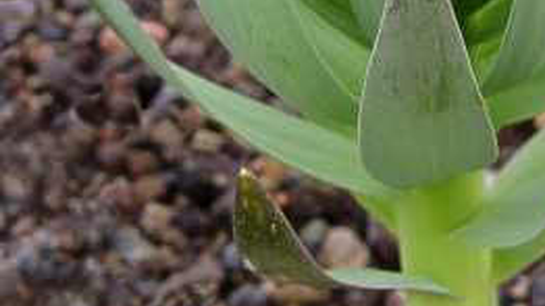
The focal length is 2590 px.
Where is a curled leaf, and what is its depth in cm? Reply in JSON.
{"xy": [294, 257], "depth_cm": 36.3}
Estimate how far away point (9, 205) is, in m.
0.528
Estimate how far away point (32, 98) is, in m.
0.552
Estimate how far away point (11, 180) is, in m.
0.533
